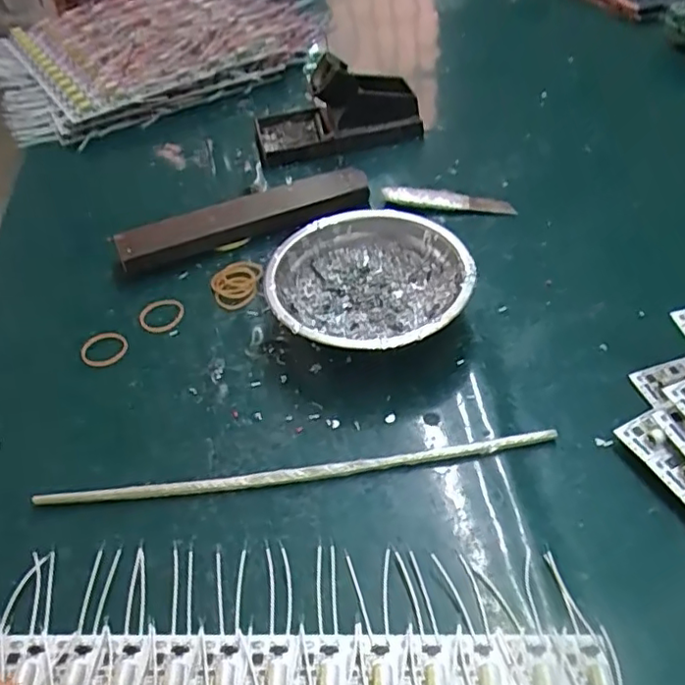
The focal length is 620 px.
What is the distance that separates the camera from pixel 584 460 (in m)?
0.329

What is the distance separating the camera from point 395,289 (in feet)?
1.380

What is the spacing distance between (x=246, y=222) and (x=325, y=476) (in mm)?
224

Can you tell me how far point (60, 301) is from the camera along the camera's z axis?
43.9 cm

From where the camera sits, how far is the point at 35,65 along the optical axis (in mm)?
580

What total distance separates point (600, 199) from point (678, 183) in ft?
0.236

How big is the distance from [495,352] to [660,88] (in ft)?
1.165

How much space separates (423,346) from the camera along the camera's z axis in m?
0.389

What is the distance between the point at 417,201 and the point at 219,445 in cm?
24.3

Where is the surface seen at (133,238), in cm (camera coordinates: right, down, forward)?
(-15.4, -7.6, 45.8)

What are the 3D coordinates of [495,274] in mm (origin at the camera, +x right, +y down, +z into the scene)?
(105, -47, 427)

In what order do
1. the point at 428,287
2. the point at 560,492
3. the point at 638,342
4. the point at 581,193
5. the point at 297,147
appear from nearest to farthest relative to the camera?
1. the point at 560,492
2. the point at 638,342
3. the point at 428,287
4. the point at 581,193
5. the point at 297,147

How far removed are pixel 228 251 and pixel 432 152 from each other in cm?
19.8

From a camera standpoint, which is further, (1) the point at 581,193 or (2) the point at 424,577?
(1) the point at 581,193

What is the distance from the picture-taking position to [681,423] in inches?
12.26

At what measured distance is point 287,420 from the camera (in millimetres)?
362

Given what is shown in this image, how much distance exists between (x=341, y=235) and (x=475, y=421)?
0.536 feet

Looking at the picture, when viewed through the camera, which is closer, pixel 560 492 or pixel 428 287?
pixel 560 492

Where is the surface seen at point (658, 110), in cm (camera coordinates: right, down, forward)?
(27.5, -20.2, 54.1)

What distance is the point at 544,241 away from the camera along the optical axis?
17.59 inches

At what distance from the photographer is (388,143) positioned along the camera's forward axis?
1.771 feet

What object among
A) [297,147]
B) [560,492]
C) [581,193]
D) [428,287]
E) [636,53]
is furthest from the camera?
[636,53]
